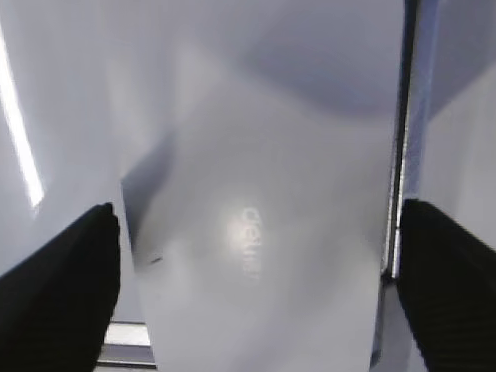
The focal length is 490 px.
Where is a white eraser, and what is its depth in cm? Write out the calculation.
Pixel: (250, 88)
Edge pixels: (121, 161), (392, 161)
Size in the image = 392 - 121 = 271 px
Physical size ≈ 6.1 cm
Distance from the camera = focal length · physical size / size in the image = 490 · 6.1 / 271 = 11.0 cm
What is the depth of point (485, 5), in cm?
13.2
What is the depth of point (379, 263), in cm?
11.9
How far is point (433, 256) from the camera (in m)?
0.101
